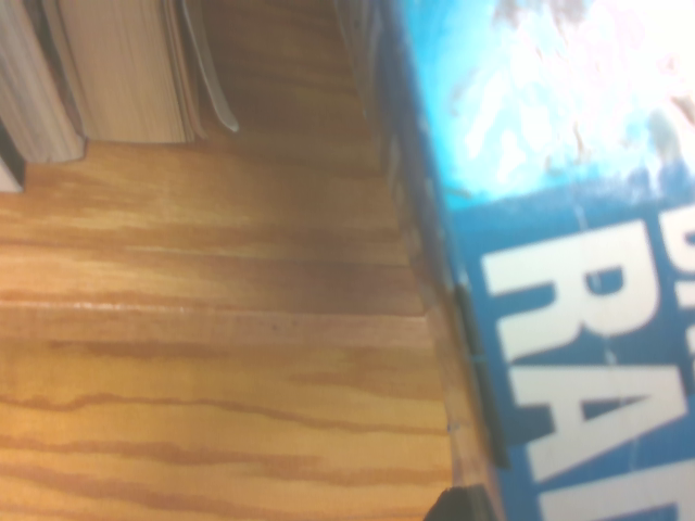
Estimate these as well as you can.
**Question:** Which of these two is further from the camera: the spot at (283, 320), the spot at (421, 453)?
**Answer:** The spot at (421, 453).

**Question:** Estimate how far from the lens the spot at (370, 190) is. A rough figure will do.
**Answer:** 22cm.

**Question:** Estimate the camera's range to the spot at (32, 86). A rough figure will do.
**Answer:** 17cm.

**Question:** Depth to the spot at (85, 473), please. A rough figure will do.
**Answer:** 44cm.

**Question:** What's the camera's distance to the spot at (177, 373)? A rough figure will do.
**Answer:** 50cm.

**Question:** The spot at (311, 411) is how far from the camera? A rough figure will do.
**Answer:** 52cm.

